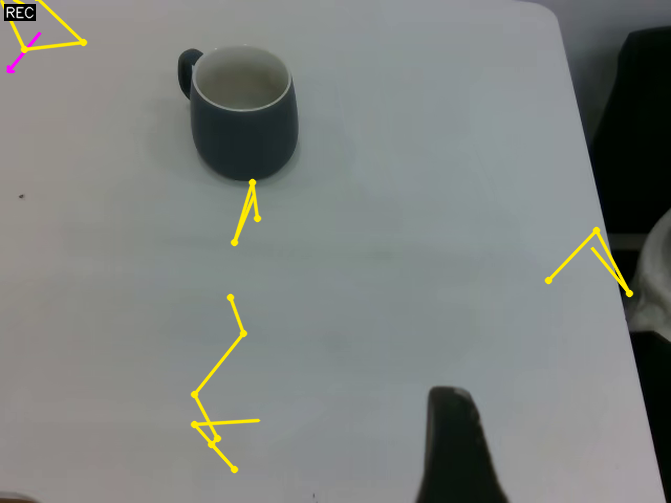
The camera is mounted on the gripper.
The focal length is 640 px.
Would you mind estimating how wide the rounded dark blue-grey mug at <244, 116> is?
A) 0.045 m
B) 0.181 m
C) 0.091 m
C
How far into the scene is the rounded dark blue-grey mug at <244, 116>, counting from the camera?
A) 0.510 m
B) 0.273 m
A
